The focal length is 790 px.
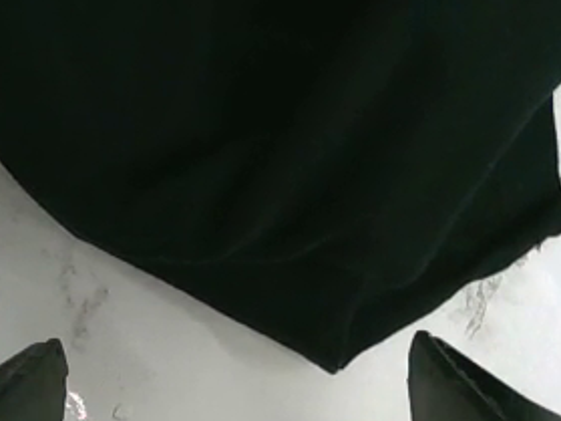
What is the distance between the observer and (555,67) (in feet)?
0.64

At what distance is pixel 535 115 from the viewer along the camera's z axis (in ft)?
0.69

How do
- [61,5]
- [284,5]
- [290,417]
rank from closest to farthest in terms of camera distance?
[61,5]
[284,5]
[290,417]

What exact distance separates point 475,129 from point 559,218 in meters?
0.06

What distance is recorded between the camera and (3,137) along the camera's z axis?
16.4 cm

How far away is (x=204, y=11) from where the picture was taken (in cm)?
17.3

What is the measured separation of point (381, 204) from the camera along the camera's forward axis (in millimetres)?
183

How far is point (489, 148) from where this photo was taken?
0.623ft

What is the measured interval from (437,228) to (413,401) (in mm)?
55

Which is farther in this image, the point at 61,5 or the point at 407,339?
the point at 407,339

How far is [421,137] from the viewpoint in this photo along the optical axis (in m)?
0.18

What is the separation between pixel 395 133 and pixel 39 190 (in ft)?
0.26

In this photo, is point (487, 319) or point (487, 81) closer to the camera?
point (487, 81)

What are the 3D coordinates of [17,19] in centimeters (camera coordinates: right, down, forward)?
(-5.3, -3.8, 15.8)

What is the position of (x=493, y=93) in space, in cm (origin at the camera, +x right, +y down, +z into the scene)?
(4.9, -2.7, 18.5)

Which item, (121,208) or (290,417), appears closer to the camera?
(121,208)

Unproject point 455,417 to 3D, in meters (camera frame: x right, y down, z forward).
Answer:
(0.026, 0.031, 0.116)

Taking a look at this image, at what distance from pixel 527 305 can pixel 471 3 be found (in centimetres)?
9.5

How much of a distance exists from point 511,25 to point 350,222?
58mm

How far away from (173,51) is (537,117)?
0.10 m

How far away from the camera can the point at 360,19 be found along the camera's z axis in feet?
0.60

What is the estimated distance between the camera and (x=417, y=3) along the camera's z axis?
176mm

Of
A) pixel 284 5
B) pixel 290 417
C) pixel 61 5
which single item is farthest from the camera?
pixel 290 417
